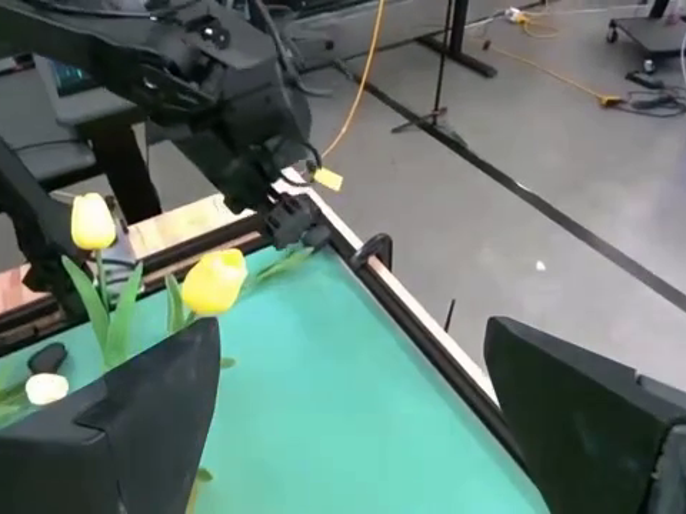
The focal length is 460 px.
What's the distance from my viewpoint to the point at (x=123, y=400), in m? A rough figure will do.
The depth is 0.06 m.
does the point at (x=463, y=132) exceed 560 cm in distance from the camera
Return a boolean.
False
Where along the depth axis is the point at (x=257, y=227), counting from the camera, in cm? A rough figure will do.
It's 75 cm away.
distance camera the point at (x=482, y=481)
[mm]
Somewhere near 485 mm.
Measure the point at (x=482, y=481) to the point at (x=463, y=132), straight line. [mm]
Around 2262 mm, point to point.
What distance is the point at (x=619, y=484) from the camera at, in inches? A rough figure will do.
Around 3 in.
